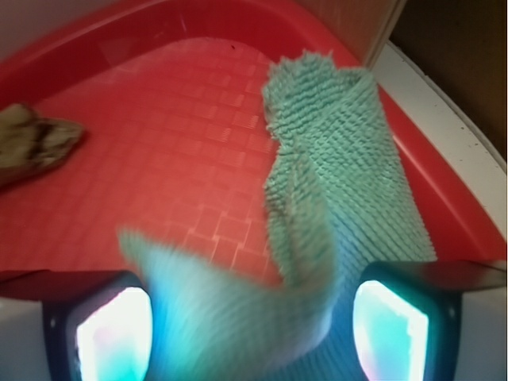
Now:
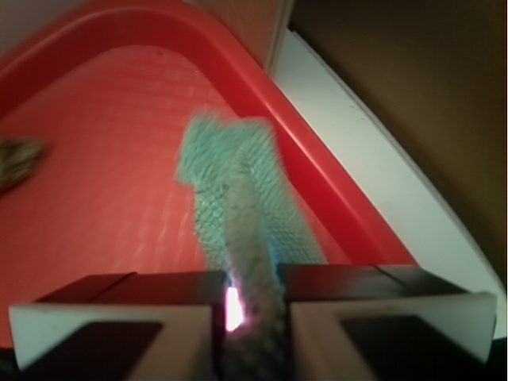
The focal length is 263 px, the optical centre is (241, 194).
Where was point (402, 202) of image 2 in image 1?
out of view
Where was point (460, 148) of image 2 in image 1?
out of view
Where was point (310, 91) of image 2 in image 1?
[410, 105]
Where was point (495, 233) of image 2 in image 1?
out of view
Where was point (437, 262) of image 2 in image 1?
out of view
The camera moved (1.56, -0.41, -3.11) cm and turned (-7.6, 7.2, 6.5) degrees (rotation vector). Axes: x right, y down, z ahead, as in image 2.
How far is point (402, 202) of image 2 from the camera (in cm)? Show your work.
Same point in image 1: out of view, so can't triangulate
Estimated depth ~ 13.1 cm
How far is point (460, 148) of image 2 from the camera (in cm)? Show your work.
Same point in image 1: out of view, so can't triangulate
Estimated depth ~ 10.9 cm
